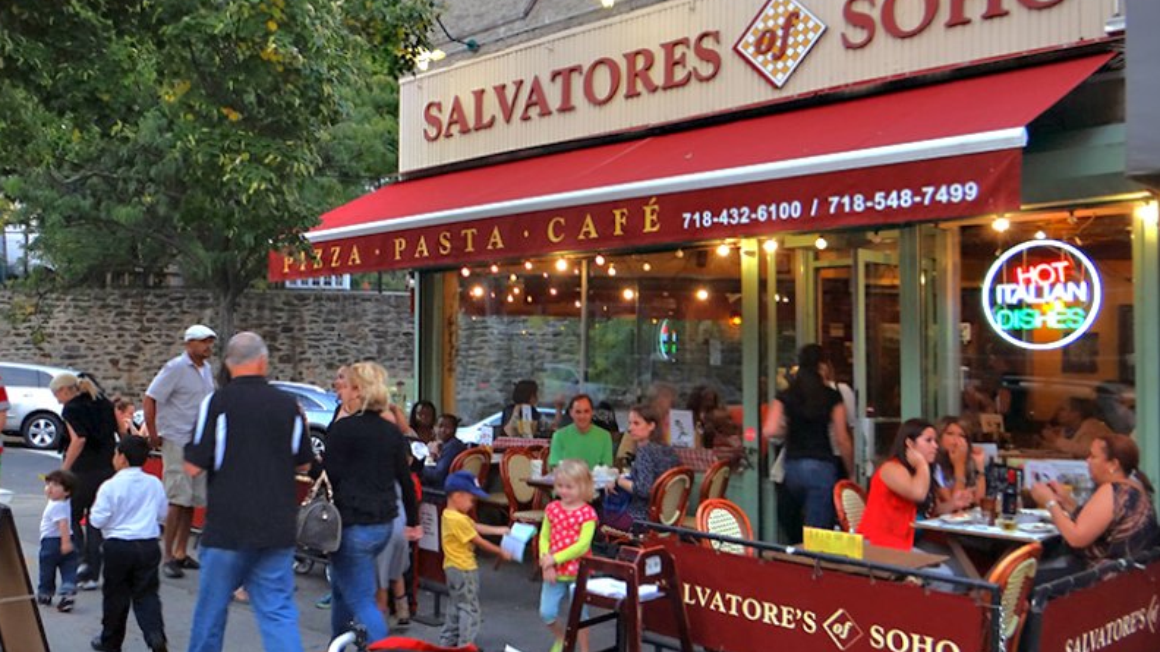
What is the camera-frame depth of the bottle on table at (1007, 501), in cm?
698.0
